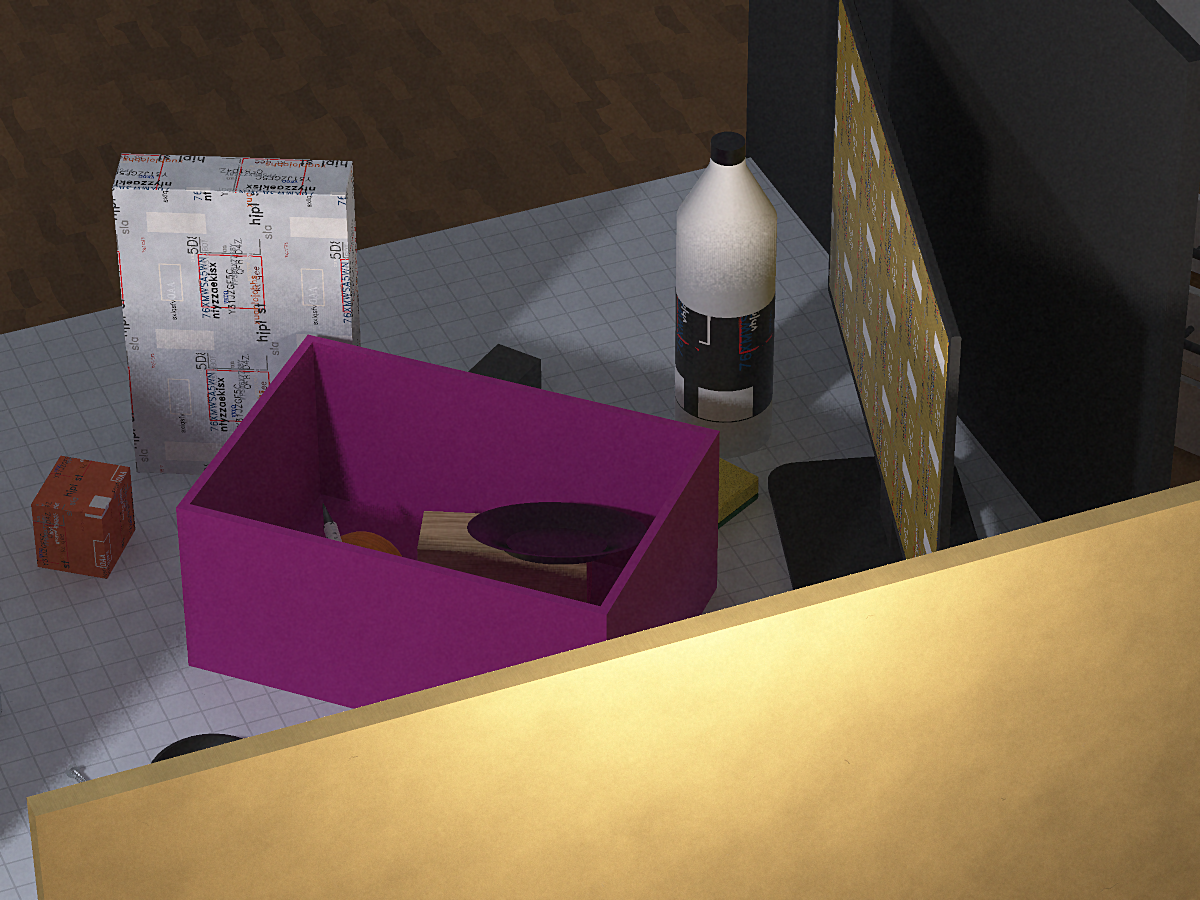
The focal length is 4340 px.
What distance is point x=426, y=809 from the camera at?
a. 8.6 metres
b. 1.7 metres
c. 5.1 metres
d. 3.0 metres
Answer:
d
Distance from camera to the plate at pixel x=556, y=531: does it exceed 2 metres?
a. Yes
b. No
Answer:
a
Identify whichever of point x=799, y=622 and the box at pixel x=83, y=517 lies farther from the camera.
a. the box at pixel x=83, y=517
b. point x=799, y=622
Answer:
a
